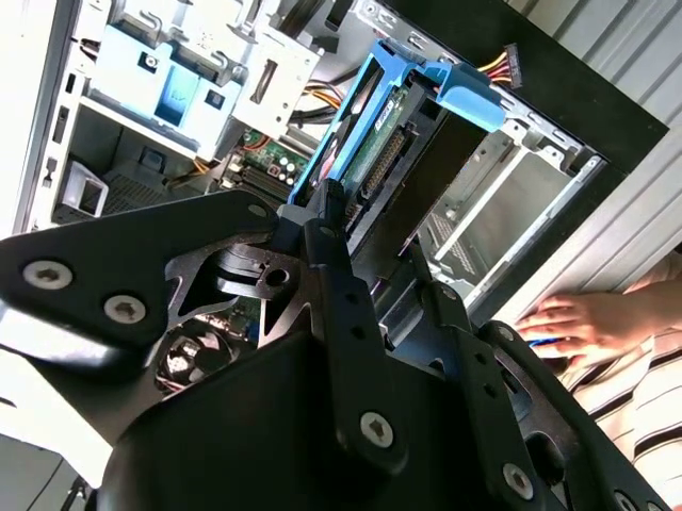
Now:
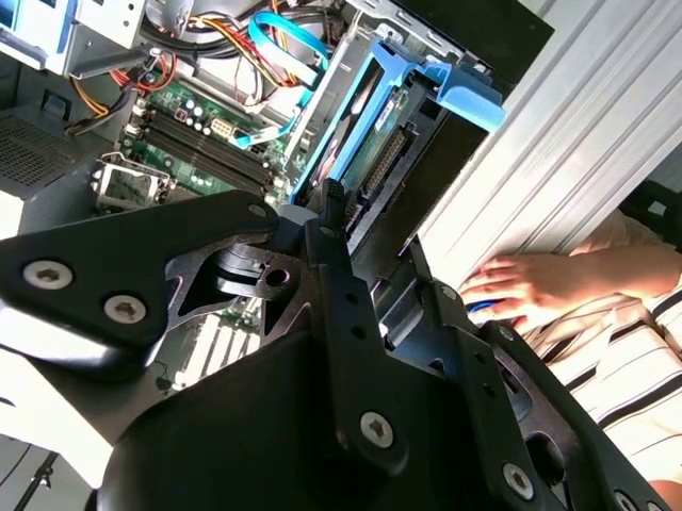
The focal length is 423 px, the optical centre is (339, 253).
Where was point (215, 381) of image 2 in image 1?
on the gripper
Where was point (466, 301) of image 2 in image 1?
[526, 337]
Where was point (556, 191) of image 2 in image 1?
[617, 235]
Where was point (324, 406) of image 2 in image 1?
on the gripper
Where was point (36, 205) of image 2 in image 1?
hidden
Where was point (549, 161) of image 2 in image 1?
[612, 209]
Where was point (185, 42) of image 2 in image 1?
[293, 111]
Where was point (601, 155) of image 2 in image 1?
[662, 204]
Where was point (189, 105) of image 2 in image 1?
[282, 162]
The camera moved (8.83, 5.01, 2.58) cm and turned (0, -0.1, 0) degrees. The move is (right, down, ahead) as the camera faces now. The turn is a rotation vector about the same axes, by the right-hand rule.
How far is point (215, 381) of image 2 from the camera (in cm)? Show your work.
In image 1: it moves with the camera, so can't triangulate
Depth by eye ~ 6.8 cm
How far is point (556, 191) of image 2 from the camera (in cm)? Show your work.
In image 1: (617, 235)
Lens distortion: small
With the camera's turn undone = (617, 235) rotated by (0, 0.1, 0) degrees = (618, 235)
Disparity in x = 618 - 556 = 62 px
Pixels from centre = 618 - 339 = 279 px
Depth = (focal length * move right - pixels from centre * move ahead) / disparity = (423 * 8.83 - 279 * 2.58) / 62 = (3735.09 - 719.82) / 62 = 3015.27 / 62 = 48.6 cm
